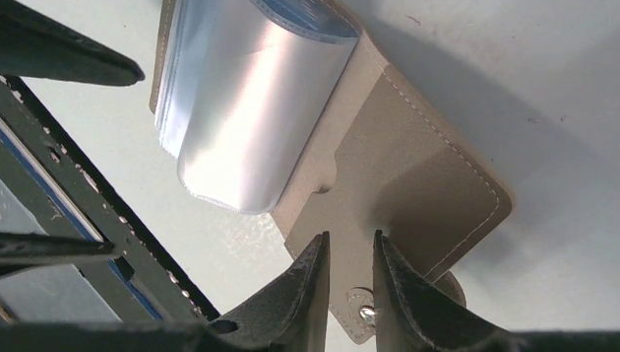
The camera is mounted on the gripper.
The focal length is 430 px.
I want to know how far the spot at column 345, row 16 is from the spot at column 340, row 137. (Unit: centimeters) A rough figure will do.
Estimated: 4 cm.
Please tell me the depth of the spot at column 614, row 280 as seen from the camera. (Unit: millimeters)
Its depth is about 129 mm.
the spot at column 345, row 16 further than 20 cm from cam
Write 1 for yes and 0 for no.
0
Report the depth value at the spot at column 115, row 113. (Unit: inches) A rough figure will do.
I'd say 10 in.
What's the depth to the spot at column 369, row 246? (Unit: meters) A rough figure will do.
It's roughly 0.16 m from the lens.
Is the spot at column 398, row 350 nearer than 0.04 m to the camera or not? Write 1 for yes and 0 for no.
0
